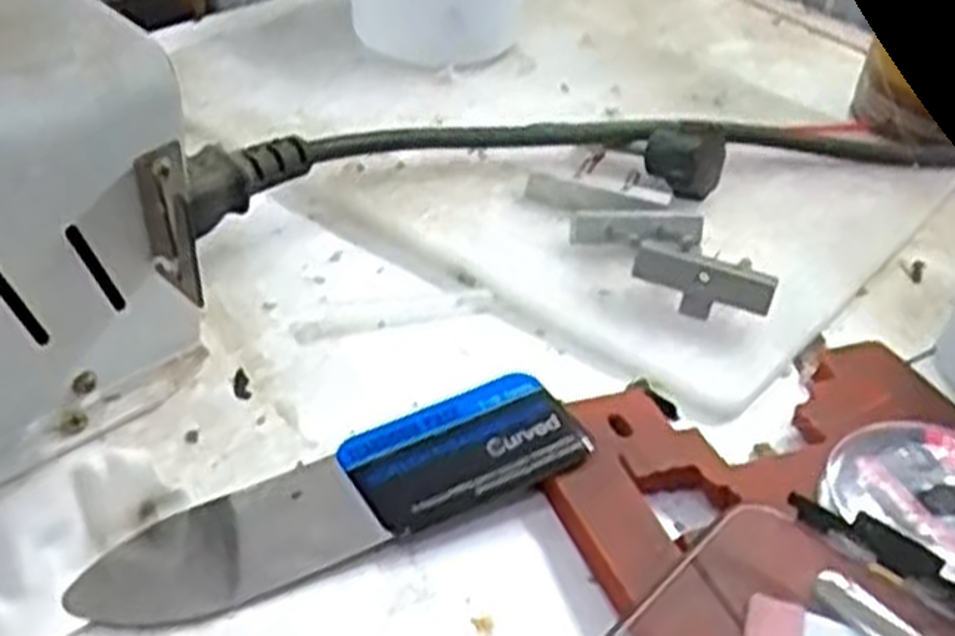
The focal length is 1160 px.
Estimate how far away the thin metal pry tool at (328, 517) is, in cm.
26.2
